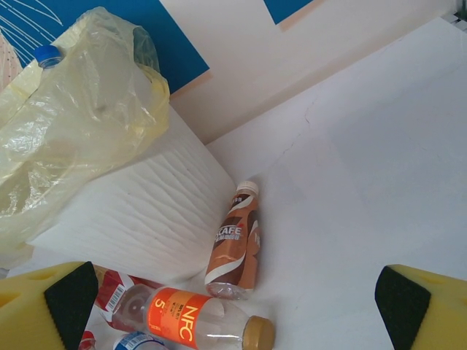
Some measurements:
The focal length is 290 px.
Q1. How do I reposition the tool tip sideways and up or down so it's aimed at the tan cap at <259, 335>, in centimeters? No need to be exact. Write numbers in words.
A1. right two centimetres, down twenty centimetres

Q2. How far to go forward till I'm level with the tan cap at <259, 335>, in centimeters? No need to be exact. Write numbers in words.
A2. twelve centimetres

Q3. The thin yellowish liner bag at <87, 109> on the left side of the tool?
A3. yep

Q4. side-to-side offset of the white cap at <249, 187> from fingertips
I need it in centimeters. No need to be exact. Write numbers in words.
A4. right two centimetres

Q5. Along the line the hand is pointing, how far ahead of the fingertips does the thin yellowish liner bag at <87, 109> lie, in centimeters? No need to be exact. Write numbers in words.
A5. sixteen centimetres

